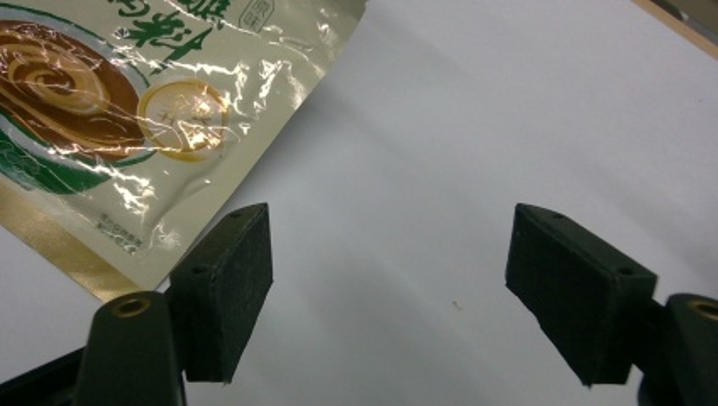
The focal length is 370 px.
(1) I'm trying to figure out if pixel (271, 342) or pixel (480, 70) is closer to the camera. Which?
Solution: pixel (271, 342)
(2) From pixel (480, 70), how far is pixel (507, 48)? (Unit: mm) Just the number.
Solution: 36
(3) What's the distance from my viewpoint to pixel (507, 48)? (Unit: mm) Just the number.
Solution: 236
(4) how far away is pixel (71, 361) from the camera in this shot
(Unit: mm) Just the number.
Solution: 59
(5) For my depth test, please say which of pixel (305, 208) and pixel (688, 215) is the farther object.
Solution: pixel (688, 215)
